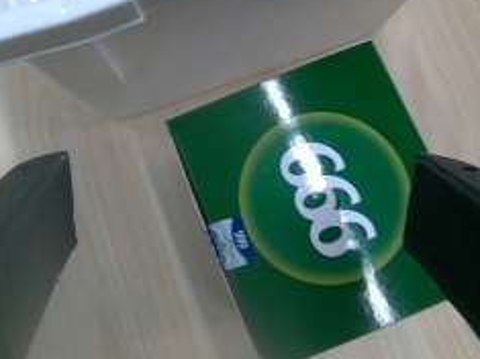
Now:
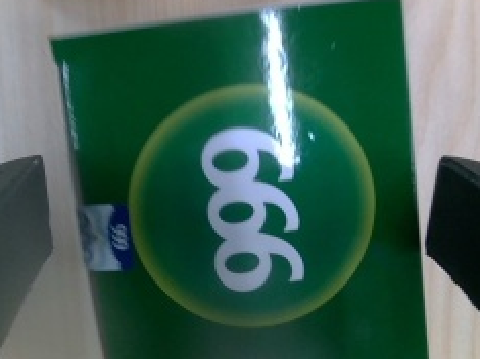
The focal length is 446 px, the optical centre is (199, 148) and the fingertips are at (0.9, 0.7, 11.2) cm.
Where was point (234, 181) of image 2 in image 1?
[307, 179]
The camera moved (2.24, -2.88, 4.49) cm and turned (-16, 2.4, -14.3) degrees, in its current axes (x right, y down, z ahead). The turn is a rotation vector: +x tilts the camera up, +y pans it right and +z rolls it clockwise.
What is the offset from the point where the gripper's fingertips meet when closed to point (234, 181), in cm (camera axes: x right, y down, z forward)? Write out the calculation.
Match in image 1: (307, 179)
Lens distortion: small
With the camera's turn undone = (307, 179) rotated by (16, -2.4, 14.3) degrees = (293, 78)
Parallax in y = 78 - 181 = -103 px
Pixels from centre = 78 - 148 = -70 px
Depth = (focal length × move down - pixels from centre × move ahead) / parallax = (446 × (-2.88) - (-70) × 4.49) / (-103) = (-1284.48 - (-314.3)) / (-103) = -970.18 / (-103) = 9.4 cm
Right of the camera = (x - centre x) × depth / focal length = (234 - 199) × 9.4 / 446 = 0.7 cm
Down from the camera = (y - centre y) × depth / focal length = (181 - 148) × 9.4 / 446 = 0.7 cm
From the fingertips = (right, down, depth) - fingertips = (0.7, 0.7, 9.4) - (0.9, 0.7, 11.2) = (-0.2, 0.0, -1.8) cm
Would the fingertips close on that exact spot? yes
